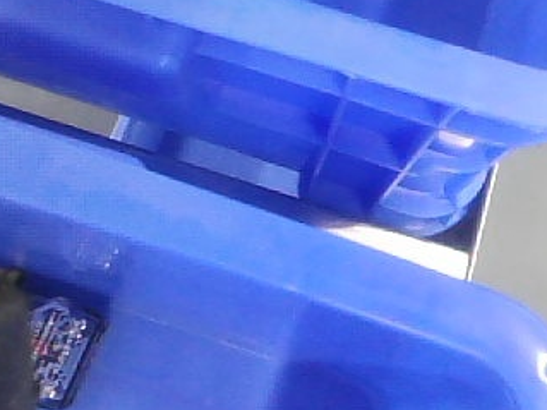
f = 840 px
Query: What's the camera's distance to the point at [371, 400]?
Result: Approximately 33.7 centimetres.
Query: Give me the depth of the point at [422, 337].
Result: Approximately 18.8 centimetres.
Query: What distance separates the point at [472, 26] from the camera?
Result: Approximately 38.2 centimetres.
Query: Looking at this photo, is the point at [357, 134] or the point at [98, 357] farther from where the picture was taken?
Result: The point at [98, 357].
